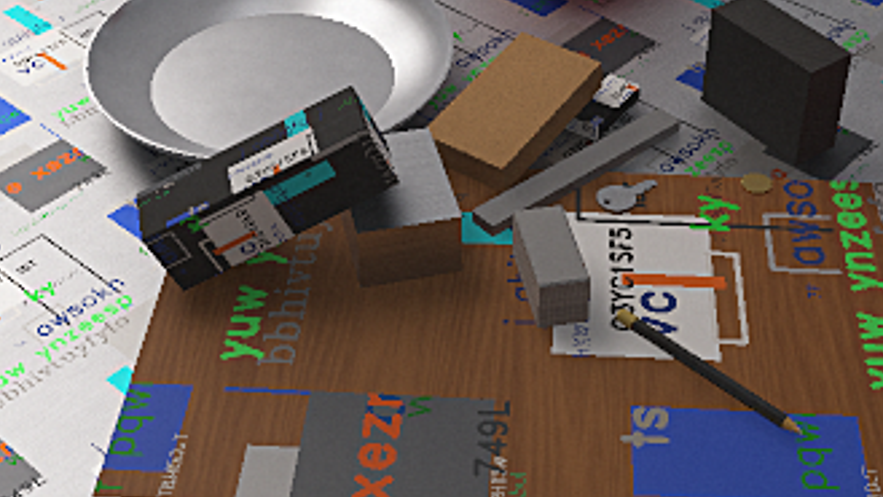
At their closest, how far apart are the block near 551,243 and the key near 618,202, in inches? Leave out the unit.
1.7
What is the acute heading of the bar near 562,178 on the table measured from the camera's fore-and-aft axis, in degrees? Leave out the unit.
51
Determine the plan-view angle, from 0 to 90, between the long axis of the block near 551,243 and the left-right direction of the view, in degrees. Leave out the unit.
80
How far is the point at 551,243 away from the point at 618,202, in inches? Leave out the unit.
3.5
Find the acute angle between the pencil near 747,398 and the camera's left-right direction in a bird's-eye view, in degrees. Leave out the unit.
46
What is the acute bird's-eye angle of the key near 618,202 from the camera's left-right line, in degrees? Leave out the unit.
31
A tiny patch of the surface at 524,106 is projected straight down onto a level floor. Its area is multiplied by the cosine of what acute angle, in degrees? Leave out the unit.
8
